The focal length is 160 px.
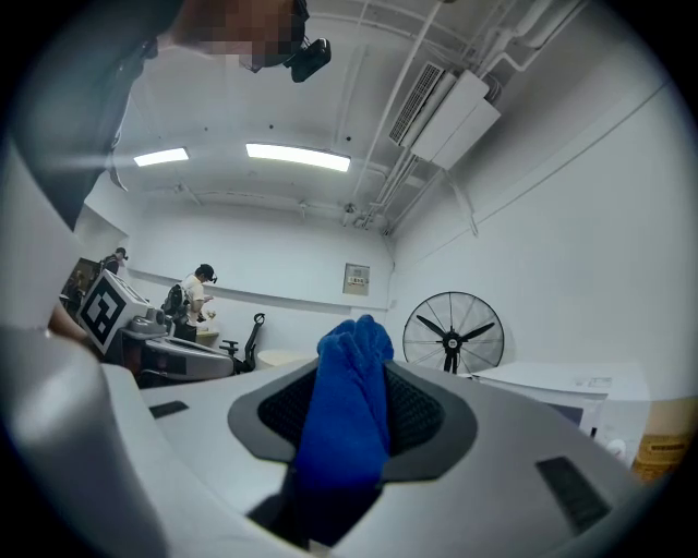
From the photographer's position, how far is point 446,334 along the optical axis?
1129 mm

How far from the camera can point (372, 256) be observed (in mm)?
3063

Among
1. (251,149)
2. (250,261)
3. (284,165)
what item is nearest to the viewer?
(251,149)

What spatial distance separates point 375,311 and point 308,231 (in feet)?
6.098

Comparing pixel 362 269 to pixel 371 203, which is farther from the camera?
pixel 362 269

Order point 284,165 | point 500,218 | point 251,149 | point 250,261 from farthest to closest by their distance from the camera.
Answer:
point 250,261
point 284,165
point 251,149
point 500,218

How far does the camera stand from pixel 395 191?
225.4 cm

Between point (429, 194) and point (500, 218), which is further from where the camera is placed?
point (429, 194)

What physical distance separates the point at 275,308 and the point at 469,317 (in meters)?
2.525

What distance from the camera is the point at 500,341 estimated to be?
35.06 inches

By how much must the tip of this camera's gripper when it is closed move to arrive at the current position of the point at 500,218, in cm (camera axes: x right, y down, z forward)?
(128.9, -58.3, 97.9)

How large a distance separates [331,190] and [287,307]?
2.041 metres

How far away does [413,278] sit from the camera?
234.2 cm

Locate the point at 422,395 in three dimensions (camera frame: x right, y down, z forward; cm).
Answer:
(3.3, 5.3, 6.4)

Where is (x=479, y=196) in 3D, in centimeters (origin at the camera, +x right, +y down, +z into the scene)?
(128.2, -83.5, 130.2)

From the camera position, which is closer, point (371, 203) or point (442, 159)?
point (442, 159)

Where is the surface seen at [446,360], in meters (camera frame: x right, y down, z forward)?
(0.725, 0.612, 1.080)

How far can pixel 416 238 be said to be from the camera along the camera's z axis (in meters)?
2.419

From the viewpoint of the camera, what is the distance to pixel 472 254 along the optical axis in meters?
1.380

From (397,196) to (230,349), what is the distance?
336.5 centimetres

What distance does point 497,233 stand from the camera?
1112 millimetres

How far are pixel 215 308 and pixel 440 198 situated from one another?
372.0 centimetres

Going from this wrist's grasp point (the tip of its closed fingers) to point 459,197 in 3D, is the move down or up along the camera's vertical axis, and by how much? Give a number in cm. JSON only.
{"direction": "up", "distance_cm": 96.3}

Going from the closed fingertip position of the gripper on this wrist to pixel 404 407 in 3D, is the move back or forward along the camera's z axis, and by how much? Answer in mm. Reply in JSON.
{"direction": "back", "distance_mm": 33}

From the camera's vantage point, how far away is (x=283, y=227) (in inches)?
107.07

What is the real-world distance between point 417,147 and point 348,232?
1.893 metres

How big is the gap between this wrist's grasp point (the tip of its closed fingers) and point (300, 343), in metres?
2.653
